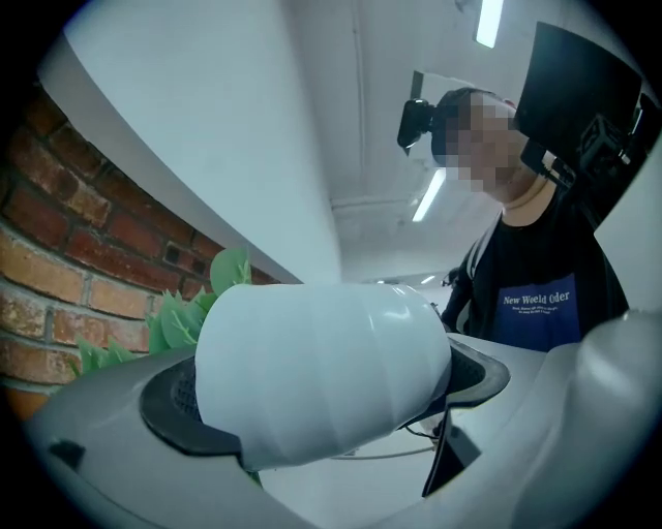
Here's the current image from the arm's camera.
Q1. Find the depth of the pot located at (322, 371). [inches]
A1. 2.3 inches

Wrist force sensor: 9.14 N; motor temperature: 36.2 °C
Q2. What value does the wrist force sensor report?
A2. The wrist force sensor reports 9.14 N.

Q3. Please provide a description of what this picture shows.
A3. The image shows a white, ribbed, cylindrical object between the jaws of a gripper, with green leaves and a brick wall on the left and a person in a dark top on the right.

Q4. From the camera's point of view, which is nearer: the point at (194, 250) or the point at (307, 214)?
A4. the point at (194, 250)

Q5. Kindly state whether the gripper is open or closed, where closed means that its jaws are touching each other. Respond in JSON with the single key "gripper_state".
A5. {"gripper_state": "open"}

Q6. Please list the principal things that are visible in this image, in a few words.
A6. White cylindrical object, gripper, green leaves, brick wall, person, ceiling lights

